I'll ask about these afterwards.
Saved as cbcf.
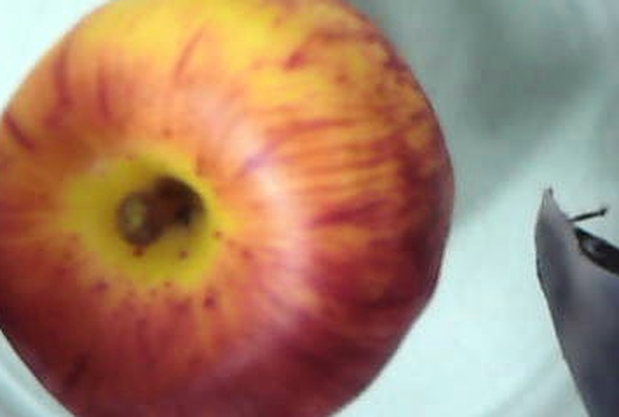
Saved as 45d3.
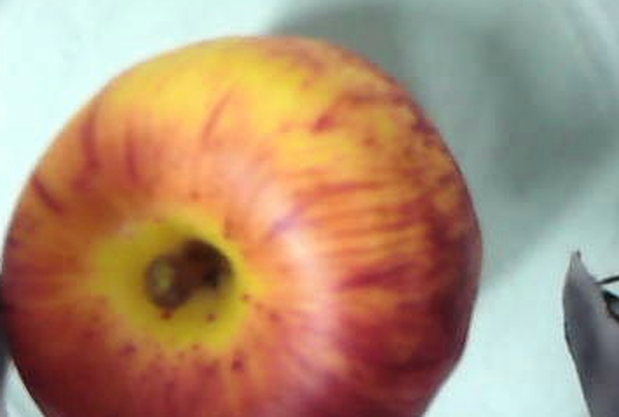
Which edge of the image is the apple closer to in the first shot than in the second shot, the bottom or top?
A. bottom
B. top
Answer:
B.
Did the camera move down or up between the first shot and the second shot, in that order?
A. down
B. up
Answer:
B.
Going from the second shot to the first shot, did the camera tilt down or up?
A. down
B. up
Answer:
A.
